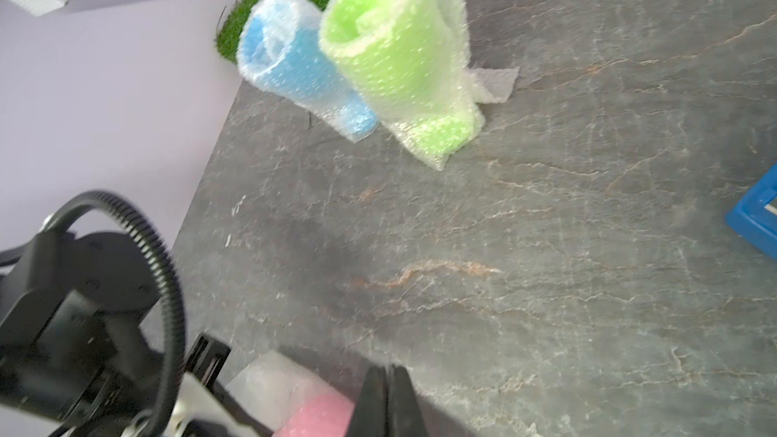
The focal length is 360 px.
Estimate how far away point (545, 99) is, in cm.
35.9
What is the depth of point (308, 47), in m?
0.344
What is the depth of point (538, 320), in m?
0.297
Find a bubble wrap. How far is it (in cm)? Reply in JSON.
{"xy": [395, 28], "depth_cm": 25.7}
